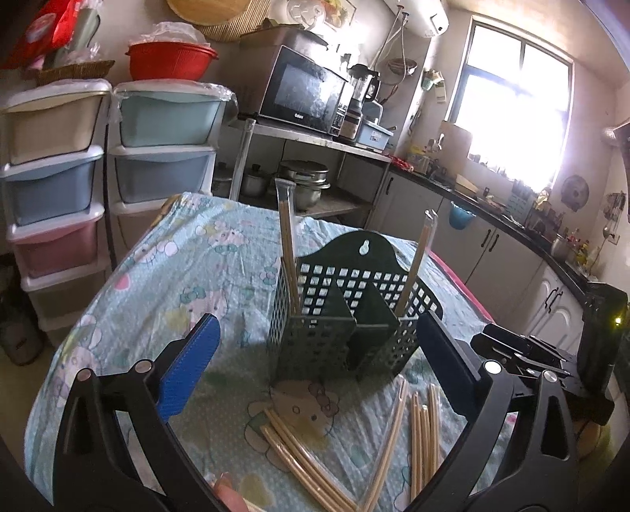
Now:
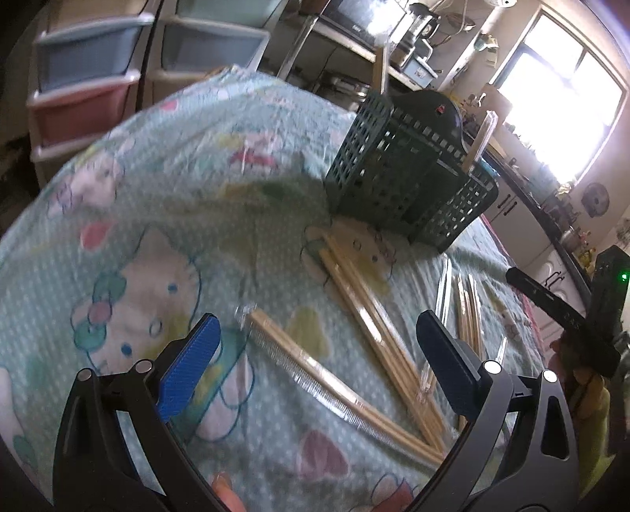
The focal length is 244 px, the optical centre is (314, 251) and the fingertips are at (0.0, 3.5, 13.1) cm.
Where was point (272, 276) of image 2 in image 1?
[224, 453]
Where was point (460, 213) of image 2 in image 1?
[403, 345]
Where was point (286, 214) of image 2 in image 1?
[230, 397]
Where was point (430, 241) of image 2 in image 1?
[381, 370]
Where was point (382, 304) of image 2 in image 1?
[319, 458]
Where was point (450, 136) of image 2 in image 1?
[383, 267]
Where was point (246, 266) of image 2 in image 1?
[203, 449]
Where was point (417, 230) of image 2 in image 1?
[362, 369]
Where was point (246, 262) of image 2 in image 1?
[203, 445]
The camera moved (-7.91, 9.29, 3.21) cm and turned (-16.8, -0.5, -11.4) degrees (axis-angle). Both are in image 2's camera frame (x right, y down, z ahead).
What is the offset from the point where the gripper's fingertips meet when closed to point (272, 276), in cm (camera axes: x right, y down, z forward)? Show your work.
Same point in image 1: (224, 453)
Lens distortion: too large to triangulate
Depth ≈ 15.6 cm
Right of the camera = (x - centre x) × depth / focal length = (272 - 314) × 15.6 / 244 = -2.7 cm
Down from the camera = (y - centre y) × depth / focal length = (276 - 251) × 15.6 / 244 = 1.6 cm
Offset = (right, down, depth) - fingertips = (-2.7, 1.6, 15.6) - (0.0, 3.5, 13.1) = (-2.7, -1.9, 2.5) cm
Is that point where the fingertips would close? no
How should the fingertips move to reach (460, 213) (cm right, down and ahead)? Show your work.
Same point in image 1: (403, 345)
Lens distortion: too large to triangulate
Depth ≈ 24.1 cm
Right of the camera ≈ 16.8 cm
Down from the camera ≈ -4.4 cm
Offset = (right, down, depth) - fingertips = (16.8, -4.4, 24.1) - (0.0, 3.5, 13.1) = (16.8, -7.9, 11.0) cm
Is that point where the fingertips would close? no
